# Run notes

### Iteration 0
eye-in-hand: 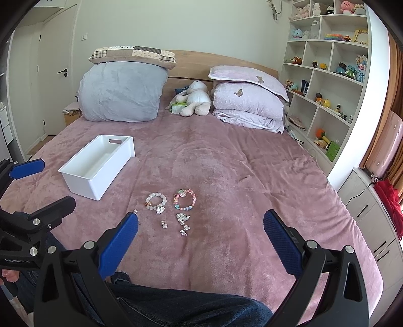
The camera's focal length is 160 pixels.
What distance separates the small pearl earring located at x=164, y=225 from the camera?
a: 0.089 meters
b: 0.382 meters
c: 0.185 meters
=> b
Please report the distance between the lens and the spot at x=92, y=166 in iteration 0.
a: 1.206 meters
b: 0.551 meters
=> b
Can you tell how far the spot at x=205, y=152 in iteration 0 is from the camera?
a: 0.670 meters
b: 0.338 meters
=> a

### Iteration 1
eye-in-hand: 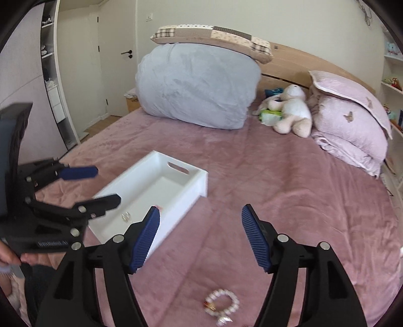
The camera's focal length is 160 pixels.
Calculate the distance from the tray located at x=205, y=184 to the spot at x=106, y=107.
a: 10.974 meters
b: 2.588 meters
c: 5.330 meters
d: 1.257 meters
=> b
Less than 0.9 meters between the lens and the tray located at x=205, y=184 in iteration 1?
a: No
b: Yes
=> b

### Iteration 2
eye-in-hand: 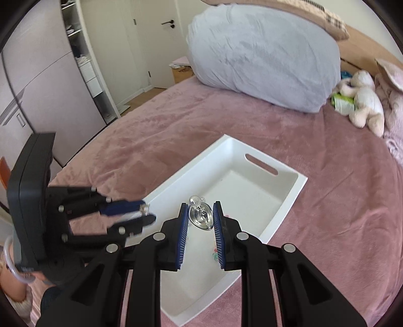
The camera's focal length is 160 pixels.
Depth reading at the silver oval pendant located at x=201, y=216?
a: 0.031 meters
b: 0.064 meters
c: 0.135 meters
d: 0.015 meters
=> c
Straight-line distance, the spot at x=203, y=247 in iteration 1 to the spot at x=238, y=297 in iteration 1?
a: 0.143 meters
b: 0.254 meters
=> a
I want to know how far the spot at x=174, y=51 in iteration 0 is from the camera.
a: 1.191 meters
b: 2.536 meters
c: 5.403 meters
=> a
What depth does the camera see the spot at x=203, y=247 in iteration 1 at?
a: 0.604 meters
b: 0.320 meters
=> b
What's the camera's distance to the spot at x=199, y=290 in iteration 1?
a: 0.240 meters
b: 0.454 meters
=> a
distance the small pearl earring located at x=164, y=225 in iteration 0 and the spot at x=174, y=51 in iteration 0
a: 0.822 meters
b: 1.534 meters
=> b
